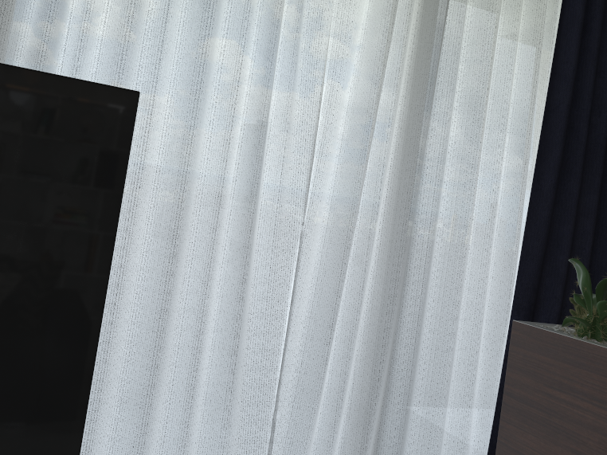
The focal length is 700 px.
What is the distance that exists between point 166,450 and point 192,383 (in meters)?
0.24

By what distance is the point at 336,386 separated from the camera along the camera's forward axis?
8.40 ft

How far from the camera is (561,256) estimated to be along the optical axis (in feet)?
9.26

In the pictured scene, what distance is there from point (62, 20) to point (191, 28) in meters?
0.40

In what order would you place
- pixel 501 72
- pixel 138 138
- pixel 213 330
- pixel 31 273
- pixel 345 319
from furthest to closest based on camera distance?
pixel 501 72 > pixel 345 319 > pixel 213 330 > pixel 138 138 > pixel 31 273

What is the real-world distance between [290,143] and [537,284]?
1155mm

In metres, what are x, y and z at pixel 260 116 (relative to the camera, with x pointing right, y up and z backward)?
(-0.14, 0.37, -2.34)

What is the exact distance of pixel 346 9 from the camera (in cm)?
247

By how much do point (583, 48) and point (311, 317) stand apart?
5.17 ft

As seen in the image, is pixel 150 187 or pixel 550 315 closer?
pixel 150 187

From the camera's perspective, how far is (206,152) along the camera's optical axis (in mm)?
2359

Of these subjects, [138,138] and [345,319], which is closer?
[138,138]

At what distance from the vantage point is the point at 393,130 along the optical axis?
2.57m

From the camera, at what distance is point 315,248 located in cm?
252

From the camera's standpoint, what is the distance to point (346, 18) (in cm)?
247

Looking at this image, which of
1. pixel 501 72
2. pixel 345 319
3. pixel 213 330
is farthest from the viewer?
pixel 501 72

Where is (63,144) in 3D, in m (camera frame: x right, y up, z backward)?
(-0.31, 0.11, -0.90)

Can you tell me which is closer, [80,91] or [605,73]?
[80,91]

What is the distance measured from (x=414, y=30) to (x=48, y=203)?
2018mm

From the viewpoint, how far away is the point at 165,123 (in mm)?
2306

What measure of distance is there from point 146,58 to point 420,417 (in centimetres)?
165

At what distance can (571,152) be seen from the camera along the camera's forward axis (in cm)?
283

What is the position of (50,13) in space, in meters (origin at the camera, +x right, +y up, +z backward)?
(-0.74, 0.63, -2.05)
